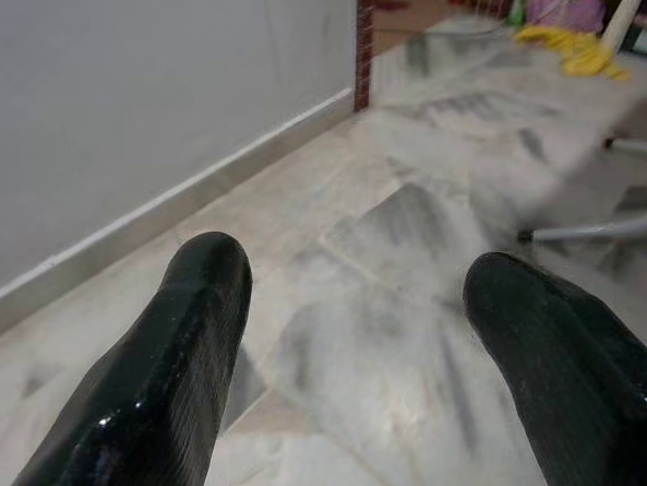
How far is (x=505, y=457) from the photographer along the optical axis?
0.751 meters

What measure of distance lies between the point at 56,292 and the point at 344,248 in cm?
64.2

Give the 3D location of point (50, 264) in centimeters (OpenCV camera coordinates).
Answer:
(-57.0, 4.6, 94.4)

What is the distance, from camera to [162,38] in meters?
0.875

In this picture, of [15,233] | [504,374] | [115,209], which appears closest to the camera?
[504,374]

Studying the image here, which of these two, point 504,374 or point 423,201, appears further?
point 423,201

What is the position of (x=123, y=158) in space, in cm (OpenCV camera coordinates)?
(-41.9, -17.7, 94.8)

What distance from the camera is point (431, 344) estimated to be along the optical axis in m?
0.885

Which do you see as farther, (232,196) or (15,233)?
(232,196)

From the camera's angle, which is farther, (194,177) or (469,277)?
(194,177)

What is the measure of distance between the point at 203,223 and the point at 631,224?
0.965 m

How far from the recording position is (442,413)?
0.802m

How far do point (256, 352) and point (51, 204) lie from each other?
498mm

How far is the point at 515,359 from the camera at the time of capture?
83 millimetres

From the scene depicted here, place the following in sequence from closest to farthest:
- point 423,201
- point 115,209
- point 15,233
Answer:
point 15,233, point 115,209, point 423,201

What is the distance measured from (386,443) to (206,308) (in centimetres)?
79.2

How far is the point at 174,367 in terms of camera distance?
6.0 cm

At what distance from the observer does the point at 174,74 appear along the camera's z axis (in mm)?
929

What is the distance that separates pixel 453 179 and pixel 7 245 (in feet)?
3.385

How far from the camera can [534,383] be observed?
0.076m

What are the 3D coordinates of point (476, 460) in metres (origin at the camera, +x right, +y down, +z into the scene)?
(0.263, 0.374, 0.750)

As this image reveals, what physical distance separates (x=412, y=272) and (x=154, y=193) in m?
0.627

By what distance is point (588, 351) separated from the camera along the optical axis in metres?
0.063
